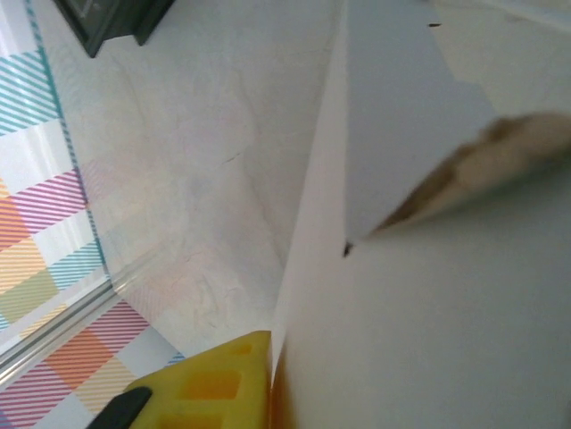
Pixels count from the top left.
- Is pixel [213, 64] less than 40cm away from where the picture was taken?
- yes
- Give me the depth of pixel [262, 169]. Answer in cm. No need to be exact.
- roughly 25cm
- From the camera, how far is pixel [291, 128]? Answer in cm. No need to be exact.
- roughly 22cm
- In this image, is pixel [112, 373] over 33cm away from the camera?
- yes
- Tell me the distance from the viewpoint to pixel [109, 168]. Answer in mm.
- roughly 413mm
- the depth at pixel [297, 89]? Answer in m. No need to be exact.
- roughly 0.20m
